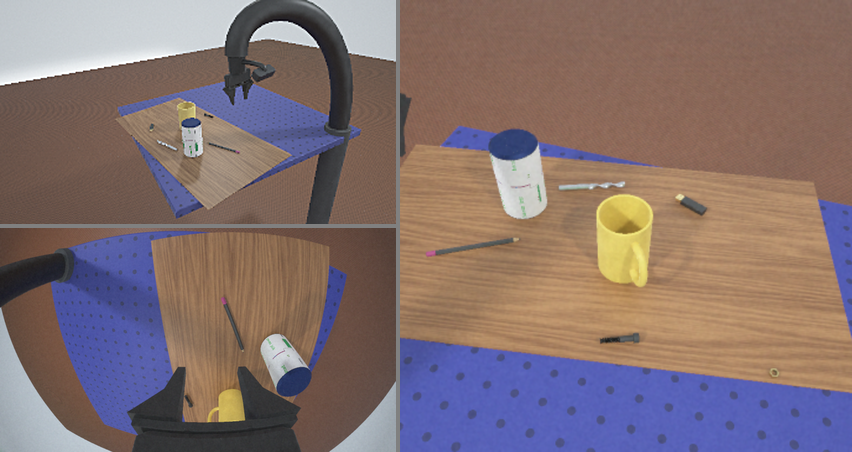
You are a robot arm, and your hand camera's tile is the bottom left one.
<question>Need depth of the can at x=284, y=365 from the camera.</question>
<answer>8.4 inches</answer>
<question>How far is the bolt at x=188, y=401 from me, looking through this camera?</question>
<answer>16.1 inches</answer>
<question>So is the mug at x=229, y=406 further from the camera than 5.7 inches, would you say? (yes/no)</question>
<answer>yes</answer>
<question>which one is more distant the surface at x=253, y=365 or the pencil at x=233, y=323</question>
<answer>the surface at x=253, y=365</answer>
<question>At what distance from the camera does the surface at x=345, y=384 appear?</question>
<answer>52.1 inches</answer>
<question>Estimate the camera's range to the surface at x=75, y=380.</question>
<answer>67.1 inches</answer>
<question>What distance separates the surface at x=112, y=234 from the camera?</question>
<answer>33.0 inches</answer>
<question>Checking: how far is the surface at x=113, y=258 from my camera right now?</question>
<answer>9.9 inches</answer>
